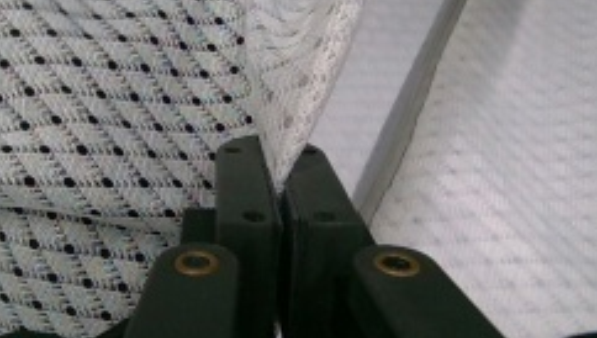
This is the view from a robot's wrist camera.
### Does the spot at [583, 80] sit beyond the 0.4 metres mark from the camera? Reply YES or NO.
NO

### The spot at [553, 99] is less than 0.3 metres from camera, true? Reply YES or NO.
YES

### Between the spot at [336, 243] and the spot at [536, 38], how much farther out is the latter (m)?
around 0.106 metres

